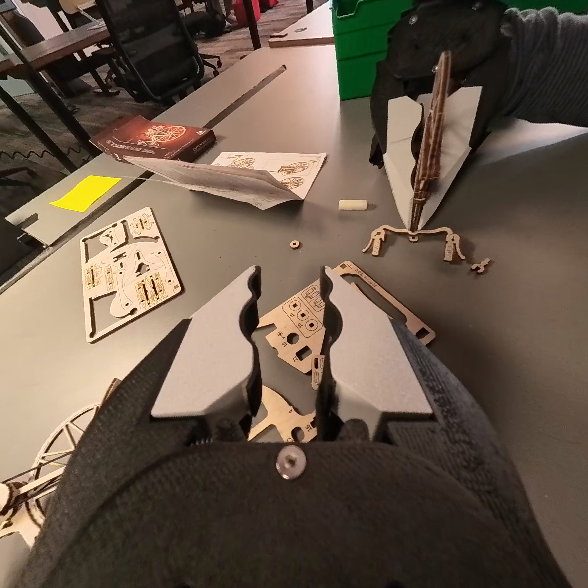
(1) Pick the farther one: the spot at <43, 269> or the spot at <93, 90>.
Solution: The spot at <93, 90>.
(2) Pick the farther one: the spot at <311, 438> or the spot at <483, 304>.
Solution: The spot at <483, 304>.
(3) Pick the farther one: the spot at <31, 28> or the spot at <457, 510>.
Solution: The spot at <31, 28>.
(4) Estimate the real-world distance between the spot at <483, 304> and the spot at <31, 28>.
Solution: 541.0 centimeters.
